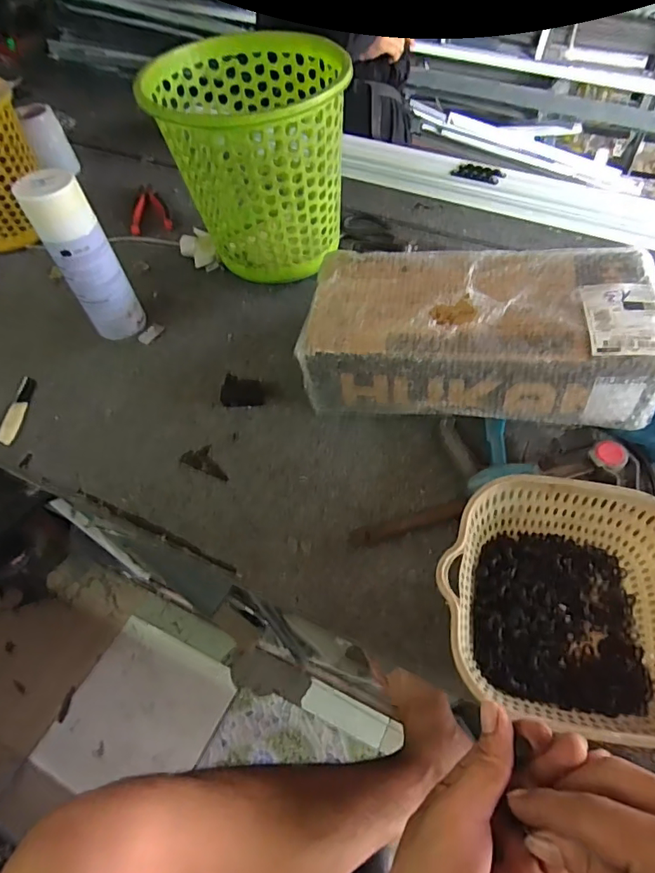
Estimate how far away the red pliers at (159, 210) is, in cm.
86.5
